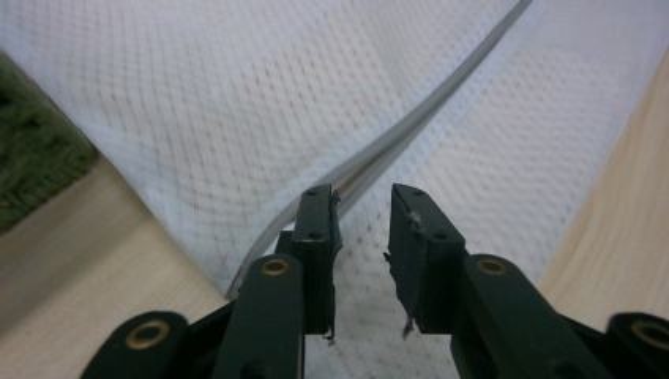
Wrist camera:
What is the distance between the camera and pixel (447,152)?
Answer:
Approximately 158 mm
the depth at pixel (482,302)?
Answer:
Approximately 59 mm
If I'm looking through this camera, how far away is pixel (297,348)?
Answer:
Approximately 51 mm
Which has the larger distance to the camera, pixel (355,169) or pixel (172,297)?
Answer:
Pixel (355,169)
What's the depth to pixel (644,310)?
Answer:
Approximately 133 mm
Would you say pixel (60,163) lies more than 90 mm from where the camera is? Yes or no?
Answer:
Yes
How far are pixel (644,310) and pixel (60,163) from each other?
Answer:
Approximately 231 mm
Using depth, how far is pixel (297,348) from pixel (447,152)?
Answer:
Approximately 128 mm
